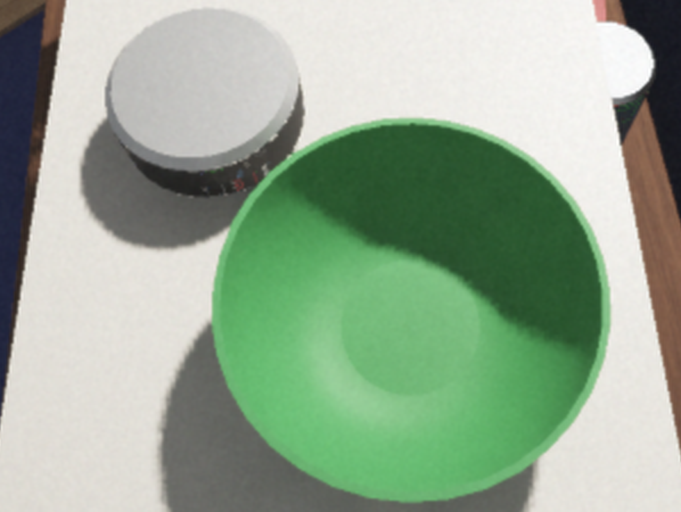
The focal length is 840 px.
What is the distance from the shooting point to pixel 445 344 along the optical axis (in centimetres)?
34.9

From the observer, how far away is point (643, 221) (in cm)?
66.3

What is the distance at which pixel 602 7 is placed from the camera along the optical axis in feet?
2.424

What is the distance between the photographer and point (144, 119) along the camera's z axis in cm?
36.1

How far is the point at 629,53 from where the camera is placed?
1.945 feet

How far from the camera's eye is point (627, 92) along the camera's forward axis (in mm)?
582

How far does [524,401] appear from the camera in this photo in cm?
32.3

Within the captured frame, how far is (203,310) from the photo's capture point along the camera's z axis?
1.199 ft

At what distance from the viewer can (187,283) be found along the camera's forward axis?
370mm
